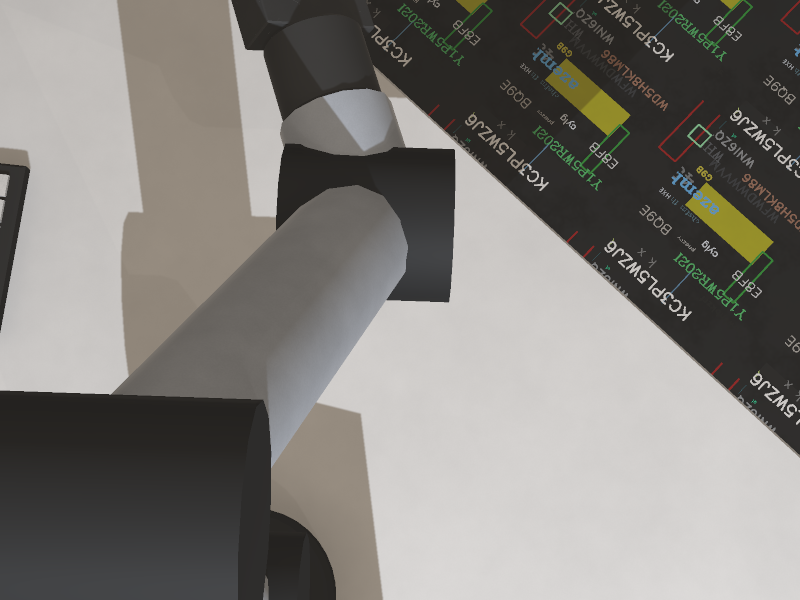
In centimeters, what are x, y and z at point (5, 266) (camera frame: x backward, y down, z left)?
(-83.2, -2.4, 28.4)

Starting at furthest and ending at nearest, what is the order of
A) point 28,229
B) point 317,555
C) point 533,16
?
point 533,16 → point 28,229 → point 317,555

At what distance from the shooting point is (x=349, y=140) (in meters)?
0.657

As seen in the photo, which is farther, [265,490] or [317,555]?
[317,555]

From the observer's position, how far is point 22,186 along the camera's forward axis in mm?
845

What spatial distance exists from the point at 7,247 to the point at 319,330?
15.83 inches

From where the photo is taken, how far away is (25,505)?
1.242 feet

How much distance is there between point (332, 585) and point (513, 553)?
13.0 cm

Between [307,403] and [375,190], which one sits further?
[375,190]

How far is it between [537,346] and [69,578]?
504mm

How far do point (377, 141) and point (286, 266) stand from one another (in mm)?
148

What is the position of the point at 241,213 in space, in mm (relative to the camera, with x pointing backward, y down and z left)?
(-853, -64, 117)

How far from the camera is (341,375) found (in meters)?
0.830

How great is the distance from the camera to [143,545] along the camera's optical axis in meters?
0.376

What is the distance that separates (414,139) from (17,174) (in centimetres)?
29.2

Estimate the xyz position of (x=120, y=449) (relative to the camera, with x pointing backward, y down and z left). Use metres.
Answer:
(-0.388, 0.050, 0.094)

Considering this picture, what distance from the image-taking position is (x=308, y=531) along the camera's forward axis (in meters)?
0.794

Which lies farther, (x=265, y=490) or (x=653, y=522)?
(x=653, y=522)

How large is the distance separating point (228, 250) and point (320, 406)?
0.438ft

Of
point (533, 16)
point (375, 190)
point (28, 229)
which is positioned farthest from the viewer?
point (533, 16)

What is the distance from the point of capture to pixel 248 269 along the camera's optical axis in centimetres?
54.1

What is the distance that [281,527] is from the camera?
0.775m

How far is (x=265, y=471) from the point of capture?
1.456ft
